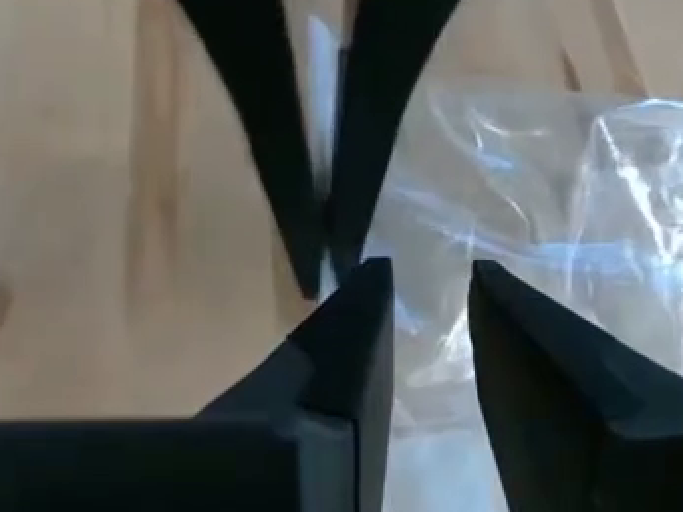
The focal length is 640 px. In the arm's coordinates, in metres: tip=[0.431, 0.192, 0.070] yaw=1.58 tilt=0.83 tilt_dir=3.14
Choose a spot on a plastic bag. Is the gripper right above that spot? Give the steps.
Plastic bag: pixel (644, 203)
Going straight down, the gripper lands at: (410, 368)
Error right in the image ≈ 0.076 m
Error up in the image ≈ 0.051 m
Image right, in the arm's axes = (cos(yaw), sin(yaw)) = (cos(1.58), sin(1.58)) = (-0.009, 1.000)
Image up, in the arm's axes = (-sin(yaw), cos(yaw)) = (-1.000, -0.009)
Move = error right · image right + error up · image up = 0.076 · (-0.009, 1.000) + 0.051 · (-1.000, -0.009) = (-0.052, 0.076) m
New position = tip + move = (0.431, 0.192) + (-0.052, 0.076) = (0.379, 0.268) m
Length of the move = √((-0.052)² + 0.076²) = 0.092 m
Lined up (within 0.02 m)? 0.092 ≥ 0.02, so no
